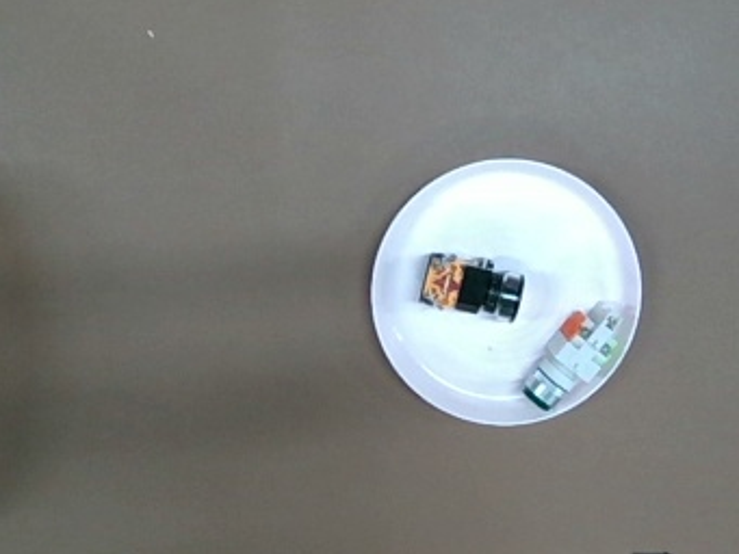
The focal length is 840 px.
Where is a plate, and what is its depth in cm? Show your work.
Position in the image: (527, 215)
Endpoints: (371, 293), (640, 293)
Apparent span = 640 - 371 = 269 px
True span ~ 18.5 cm
Distance = focal length * true span / apparent span = 840 * 18.5 / 269 = 57.8 cm
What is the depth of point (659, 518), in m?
0.614
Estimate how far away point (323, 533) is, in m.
0.611
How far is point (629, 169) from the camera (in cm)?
58.1
